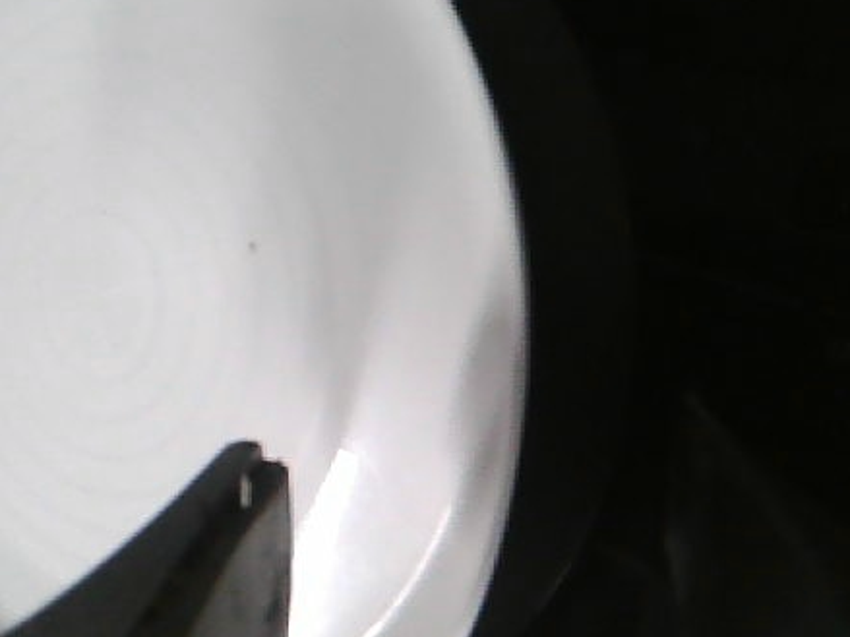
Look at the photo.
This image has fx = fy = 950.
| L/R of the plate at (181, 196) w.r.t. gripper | left |
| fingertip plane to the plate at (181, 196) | 0.06 m |
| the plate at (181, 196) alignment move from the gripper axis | left: 0.05 m / up: 0.02 m |
